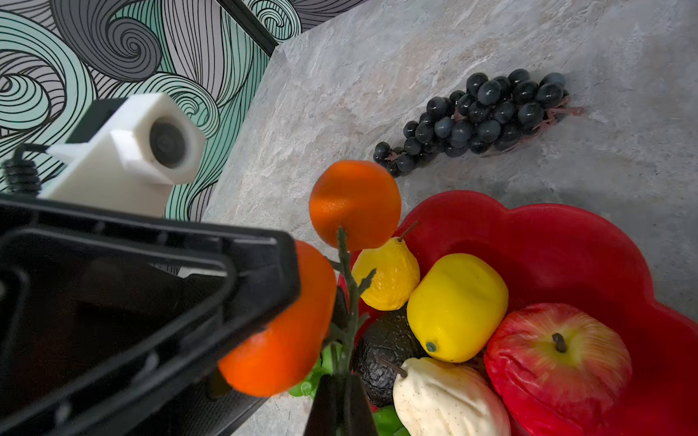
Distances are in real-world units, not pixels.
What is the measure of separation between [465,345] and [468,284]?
3.6 cm

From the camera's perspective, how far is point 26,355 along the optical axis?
0.059 metres

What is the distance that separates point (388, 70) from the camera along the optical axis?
0.433m

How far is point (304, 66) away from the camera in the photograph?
1.951 feet

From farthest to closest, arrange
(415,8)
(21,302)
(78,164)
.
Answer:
1. (415,8)
2. (78,164)
3. (21,302)

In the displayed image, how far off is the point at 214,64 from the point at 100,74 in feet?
0.747

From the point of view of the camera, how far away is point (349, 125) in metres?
0.438

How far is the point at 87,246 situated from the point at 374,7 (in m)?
0.592

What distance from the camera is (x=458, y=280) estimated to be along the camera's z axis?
7.60 inches

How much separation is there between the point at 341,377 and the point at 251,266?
0.160ft

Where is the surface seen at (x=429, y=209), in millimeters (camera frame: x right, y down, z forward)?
(69, -7, 251)

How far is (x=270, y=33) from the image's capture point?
0.735m

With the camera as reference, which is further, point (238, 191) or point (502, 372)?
point (238, 191)

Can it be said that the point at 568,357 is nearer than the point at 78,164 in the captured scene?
No

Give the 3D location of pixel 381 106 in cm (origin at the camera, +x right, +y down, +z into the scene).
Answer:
(4.5, -14.8, 41.2)

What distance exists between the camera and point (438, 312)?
18.7 cm

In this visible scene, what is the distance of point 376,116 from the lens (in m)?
0.409
